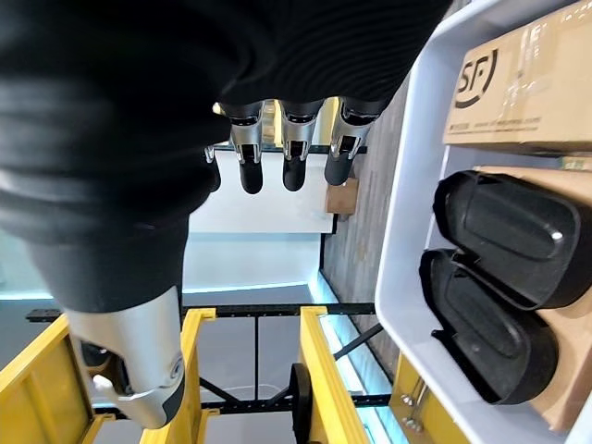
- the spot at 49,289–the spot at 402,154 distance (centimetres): 47.0
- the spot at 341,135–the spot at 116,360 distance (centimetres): 13.4
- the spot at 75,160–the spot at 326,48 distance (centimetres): 5.7
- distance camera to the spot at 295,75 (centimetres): 7.5
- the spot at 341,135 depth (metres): 0.149
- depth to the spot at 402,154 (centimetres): 44.7
